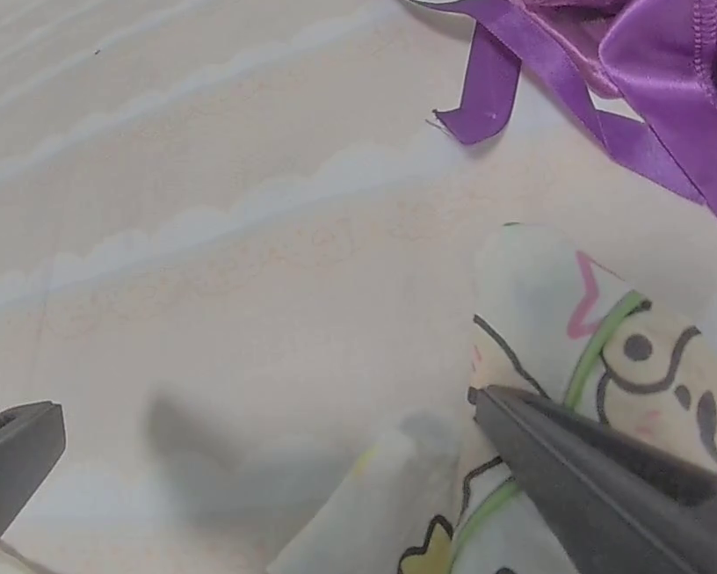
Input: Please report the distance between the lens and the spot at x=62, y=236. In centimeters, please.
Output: Depth: 14.9 centimeters.
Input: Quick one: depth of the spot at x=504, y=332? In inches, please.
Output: About 4.1 inches from the camera.
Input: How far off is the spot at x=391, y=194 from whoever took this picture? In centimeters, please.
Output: Somewhere near 12.8 centimeters.
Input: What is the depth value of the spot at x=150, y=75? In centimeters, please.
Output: 18.0 centimeters, roughly.
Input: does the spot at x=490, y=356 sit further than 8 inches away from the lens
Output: No.
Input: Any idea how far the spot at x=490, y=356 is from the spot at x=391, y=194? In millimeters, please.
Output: Looks like 52 millimeters.
